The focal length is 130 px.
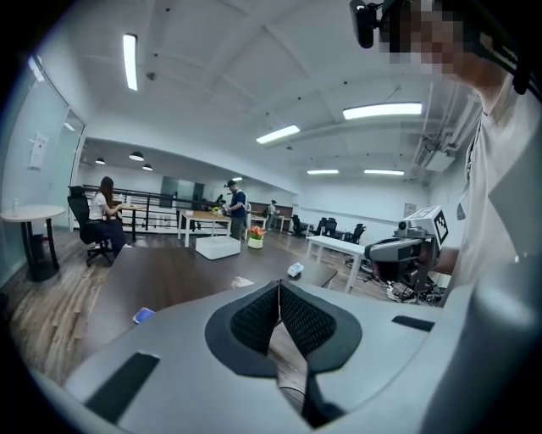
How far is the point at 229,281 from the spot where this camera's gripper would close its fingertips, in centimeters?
54.3

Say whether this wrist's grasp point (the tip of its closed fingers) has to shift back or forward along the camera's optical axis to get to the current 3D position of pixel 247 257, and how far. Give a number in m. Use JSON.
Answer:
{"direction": "forward", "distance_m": 0.768}

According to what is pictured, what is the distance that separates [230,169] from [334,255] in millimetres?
4376

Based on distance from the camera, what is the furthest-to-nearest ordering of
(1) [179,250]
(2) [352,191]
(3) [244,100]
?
(2) [352,191] > (3) [244,100] > (1) [179,250]

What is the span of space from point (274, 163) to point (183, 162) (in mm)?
4197

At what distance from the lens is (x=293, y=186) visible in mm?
6212

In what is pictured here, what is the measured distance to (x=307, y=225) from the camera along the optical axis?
5.981 meters

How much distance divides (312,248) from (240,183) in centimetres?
565.9

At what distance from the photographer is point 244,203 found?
2817mm

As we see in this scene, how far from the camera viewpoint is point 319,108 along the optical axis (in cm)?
242.5

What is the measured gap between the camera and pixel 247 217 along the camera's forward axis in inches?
123.37

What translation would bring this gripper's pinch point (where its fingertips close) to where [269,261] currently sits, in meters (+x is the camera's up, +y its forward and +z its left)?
(-0.247, 0.766, 0.058)

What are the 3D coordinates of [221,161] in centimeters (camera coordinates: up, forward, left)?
(177.9, 362.6, 172.1)

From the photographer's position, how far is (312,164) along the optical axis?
5187 mm

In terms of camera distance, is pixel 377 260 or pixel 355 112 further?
pixel 355 112

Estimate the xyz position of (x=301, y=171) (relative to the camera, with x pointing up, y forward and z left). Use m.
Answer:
(2.363, 6.189, -1.211)

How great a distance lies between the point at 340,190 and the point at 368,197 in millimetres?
1276

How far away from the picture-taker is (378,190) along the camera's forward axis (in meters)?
4.300

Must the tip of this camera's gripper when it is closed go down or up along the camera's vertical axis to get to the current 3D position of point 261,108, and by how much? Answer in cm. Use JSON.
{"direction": "up", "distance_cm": 290.8}

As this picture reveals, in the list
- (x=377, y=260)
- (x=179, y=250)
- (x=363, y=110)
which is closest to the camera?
(x=377, y=260)

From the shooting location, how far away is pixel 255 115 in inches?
118.40

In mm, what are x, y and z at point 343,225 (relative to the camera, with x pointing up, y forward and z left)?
(-280, 5287, -2914)

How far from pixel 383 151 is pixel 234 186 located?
174.47 inches

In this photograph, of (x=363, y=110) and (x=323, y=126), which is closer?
(x=363, y=110)

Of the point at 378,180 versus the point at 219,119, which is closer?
the point at 219,119

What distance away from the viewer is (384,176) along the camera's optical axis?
4116mm

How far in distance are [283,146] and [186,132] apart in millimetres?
3151
